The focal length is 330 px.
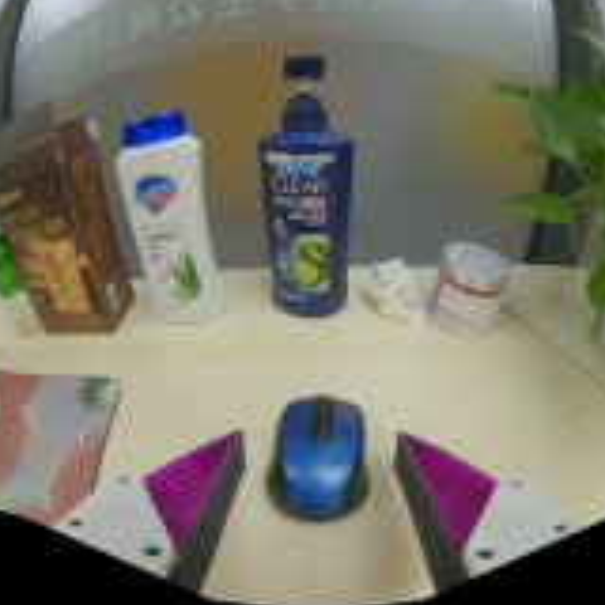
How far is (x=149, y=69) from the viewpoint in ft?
1.078

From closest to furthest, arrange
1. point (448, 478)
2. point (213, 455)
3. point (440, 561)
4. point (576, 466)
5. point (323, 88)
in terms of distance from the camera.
point (440, 561) < point (448, 478) < point (213, 455) < point (576, 466) < point (323, 88)

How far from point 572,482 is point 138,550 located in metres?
0.278

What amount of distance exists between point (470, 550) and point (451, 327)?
25.9 centimetres

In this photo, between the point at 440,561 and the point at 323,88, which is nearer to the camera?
the point at 440,561

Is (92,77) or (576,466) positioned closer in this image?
(576,466)

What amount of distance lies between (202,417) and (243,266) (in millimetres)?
322

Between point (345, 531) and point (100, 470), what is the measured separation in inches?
7.18

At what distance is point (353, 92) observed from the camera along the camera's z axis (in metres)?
0.363

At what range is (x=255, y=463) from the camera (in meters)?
0.205

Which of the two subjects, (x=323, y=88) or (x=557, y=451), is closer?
(x=557, y=451)

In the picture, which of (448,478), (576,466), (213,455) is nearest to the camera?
(448,478)

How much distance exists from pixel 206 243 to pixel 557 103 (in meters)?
0.361

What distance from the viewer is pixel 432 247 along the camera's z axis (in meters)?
0.500

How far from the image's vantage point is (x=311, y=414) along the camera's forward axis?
0.193 meters

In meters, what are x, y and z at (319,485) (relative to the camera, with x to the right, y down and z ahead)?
(0.008, 0.098, 0.157)

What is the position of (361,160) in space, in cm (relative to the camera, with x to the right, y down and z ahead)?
(7.8, -19.5, 42.1)

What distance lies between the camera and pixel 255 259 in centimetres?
51.6

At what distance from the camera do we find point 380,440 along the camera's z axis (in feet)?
0.707

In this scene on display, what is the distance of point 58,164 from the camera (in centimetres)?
20.4

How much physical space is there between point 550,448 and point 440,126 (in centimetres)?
41.0

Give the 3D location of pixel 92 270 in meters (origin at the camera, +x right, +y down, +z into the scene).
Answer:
(-0.205, -0.033, 0.274)

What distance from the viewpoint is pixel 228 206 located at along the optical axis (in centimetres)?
46.2
